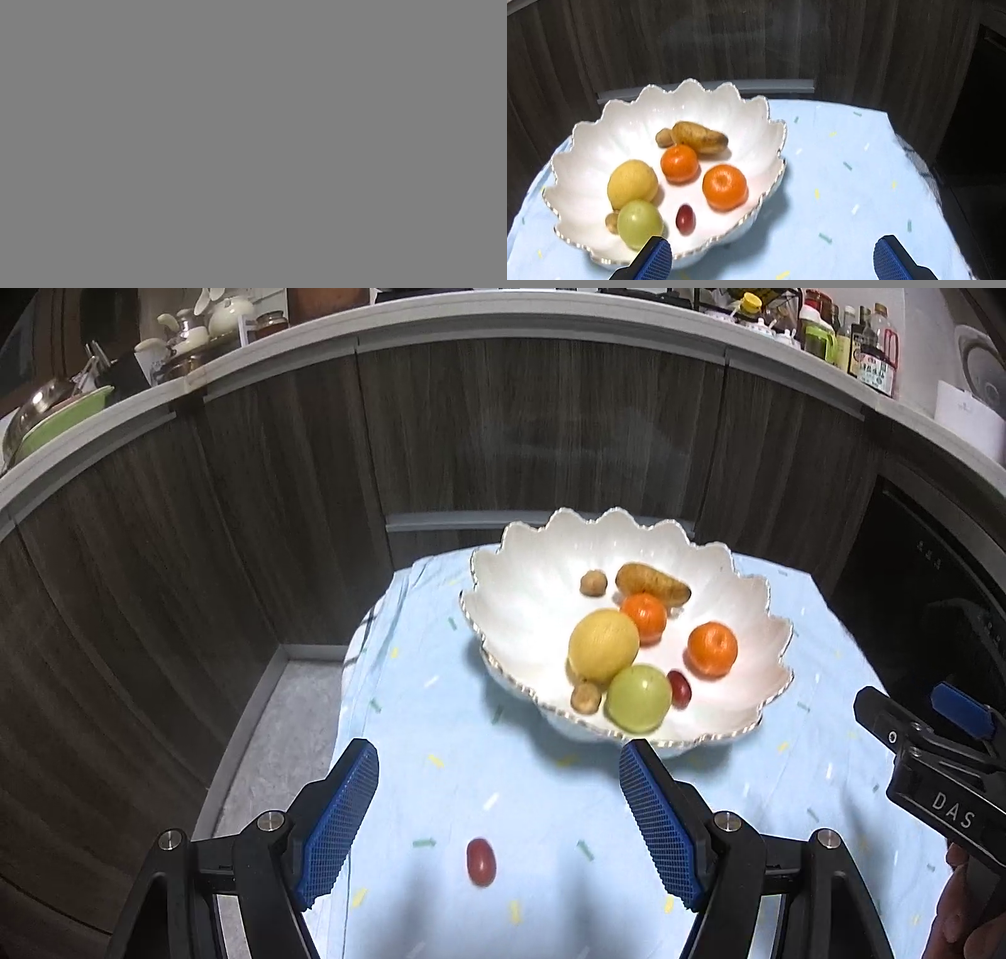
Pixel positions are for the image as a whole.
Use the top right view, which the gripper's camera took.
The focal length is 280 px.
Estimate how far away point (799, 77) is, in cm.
64.0
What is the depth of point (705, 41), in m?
0.571
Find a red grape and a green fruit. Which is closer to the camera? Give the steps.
Red grape: pixel (684, 220), depth ≈ 26.7 cm
Green fruit: pixel (639, 223), depth ≈ 23.3 cm
Depths: 23.3 < 26.7
Closer: green fruit
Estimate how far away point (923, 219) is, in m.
0.273
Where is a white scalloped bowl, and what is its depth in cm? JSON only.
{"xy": [587, 157], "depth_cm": 30.9}
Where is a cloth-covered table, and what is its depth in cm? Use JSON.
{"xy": [858, 211], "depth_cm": 29.5}
